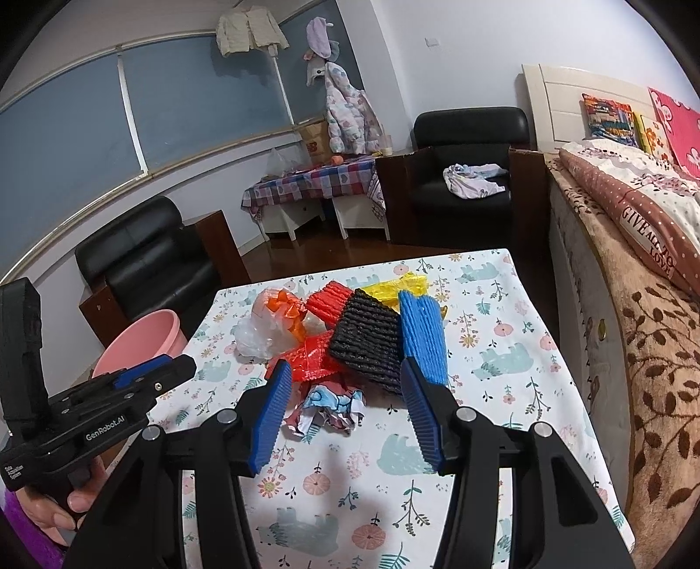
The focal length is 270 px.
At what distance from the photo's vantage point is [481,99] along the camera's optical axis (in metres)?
1.325

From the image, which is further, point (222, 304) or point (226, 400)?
point (222, 304)

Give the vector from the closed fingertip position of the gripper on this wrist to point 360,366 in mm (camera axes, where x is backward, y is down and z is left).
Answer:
(-74, 18, -8)

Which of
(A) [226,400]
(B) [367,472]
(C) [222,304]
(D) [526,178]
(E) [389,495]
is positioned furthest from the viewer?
(D) [526,178]

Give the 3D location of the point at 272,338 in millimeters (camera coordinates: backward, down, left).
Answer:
(-290, 47, 84)

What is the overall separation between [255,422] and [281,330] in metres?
0.201

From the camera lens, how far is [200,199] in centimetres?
180.9

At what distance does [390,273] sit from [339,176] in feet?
4.540

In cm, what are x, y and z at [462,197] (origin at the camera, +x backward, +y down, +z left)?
(-116.6, -48.1, -55.7)

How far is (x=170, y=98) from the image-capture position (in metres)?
1.305

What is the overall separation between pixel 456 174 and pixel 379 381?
1.370m

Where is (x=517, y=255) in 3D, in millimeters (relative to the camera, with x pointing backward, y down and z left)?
(-1177, -206, -871)

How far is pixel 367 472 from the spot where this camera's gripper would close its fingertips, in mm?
114

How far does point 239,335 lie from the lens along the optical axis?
1.013ft

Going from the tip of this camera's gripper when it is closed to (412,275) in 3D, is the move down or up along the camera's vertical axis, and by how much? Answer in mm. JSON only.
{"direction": "up", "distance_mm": 63}

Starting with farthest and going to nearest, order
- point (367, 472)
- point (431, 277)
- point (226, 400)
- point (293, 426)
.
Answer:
1. point (431, 277)
2. point (226, 400)
3. point (293, 426)
4. point (367, 472)

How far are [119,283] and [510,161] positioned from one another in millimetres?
2168

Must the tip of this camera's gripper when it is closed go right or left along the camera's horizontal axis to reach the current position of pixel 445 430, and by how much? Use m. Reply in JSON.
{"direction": "right", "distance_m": 0.029}

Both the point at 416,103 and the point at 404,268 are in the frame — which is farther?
the point at 416,103

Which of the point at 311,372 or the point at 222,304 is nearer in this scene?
the point at 311,372

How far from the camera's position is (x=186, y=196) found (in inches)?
66.87

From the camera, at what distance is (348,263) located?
1606 mm

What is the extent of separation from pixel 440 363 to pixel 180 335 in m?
0.389

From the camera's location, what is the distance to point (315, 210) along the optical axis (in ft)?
7.710

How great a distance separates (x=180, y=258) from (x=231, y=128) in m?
1.268

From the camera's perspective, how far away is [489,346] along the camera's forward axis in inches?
9.85

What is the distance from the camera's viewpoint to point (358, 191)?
157.5cm
